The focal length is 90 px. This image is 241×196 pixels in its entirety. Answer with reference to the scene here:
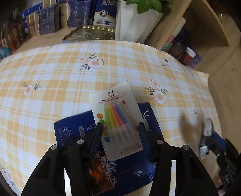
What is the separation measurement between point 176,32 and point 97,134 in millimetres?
429

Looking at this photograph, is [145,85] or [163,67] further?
[163,67]

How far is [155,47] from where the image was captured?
0.304 metres

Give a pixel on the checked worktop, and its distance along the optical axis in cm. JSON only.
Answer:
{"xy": [60, 75], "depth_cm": 16.7}

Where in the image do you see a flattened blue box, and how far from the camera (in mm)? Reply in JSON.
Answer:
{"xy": [68, 129], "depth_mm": 99}

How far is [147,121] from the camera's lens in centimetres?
12.8

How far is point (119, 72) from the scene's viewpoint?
0.212m

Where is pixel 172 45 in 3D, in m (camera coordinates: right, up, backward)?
(0.278, 0.284, -0.366)

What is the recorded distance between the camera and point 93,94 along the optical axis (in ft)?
0.476

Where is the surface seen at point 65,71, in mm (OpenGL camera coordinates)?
(-121, 64, -175)

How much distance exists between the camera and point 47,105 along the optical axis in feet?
0.435

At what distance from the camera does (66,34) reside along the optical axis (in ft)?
0.974

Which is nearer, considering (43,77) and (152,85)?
(43,77)

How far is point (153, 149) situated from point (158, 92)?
17.4 centimetres

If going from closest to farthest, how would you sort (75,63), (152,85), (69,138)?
1. (69,138)
2. (75,63)
3. (152,85)

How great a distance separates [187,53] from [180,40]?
24.0 centimetres

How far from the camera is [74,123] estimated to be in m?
0.109

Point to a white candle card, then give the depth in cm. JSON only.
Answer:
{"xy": [117, 119], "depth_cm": 12.5}

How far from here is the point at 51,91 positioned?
0.481 feet

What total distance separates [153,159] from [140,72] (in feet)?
0.698
